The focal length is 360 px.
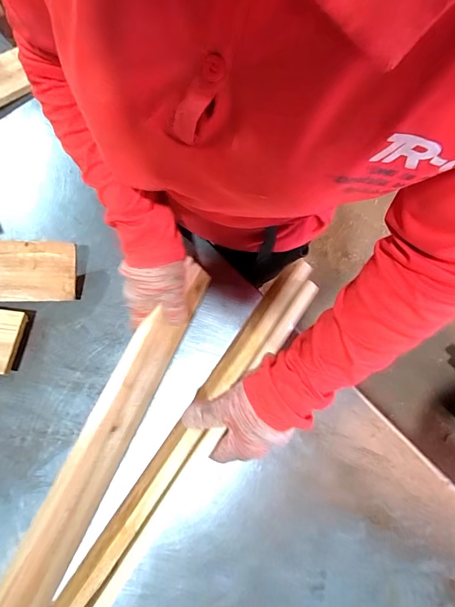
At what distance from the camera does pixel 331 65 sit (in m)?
0.155

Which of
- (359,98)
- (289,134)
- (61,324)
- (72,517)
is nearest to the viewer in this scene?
(359,98)

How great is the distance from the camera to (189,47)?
169 millimetres

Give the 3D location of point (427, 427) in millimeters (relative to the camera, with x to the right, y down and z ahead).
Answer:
(650, 392, 1241)

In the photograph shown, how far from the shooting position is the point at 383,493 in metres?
0.479

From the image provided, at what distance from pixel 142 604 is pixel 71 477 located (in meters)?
0.171

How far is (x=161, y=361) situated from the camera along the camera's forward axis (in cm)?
46.2

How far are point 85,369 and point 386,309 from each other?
381 mm

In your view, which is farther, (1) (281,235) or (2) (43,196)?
(2) (43,196)

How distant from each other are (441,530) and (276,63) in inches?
21.58

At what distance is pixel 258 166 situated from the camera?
20.0 cm

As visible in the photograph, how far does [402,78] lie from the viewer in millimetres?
152

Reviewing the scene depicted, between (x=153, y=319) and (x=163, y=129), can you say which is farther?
(x=153, y=319)

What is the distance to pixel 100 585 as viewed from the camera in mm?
373

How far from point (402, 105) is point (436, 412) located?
131.7 centimetres

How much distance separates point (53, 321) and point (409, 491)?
51.4 centimetres

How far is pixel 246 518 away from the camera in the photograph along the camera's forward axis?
465 mm

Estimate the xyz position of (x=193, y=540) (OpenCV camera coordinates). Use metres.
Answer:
(-0.041, 0.274, 0.454)

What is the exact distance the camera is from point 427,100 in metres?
0.156

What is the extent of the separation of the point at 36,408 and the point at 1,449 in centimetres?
5.9

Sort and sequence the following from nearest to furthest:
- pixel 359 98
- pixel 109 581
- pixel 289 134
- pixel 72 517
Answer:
pixel 359 98, pixel 289 134, pixel 109 581, pixel 72 517

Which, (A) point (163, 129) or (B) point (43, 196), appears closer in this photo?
(A) point (163, 129)

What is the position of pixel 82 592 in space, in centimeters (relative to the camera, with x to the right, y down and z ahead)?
(-14.0, 27.2, 37.2)
